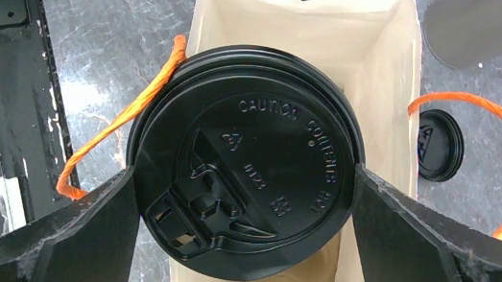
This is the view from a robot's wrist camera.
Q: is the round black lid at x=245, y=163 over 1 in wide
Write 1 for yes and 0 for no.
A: 1
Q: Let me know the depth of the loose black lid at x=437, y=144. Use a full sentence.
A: The camera depth at the loose black lid at x=437, y=144 is 21.3 in.
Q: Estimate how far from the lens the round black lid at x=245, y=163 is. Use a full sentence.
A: The round black lid at x=245, y=163 lies at roughly 5.6 in from the camera.
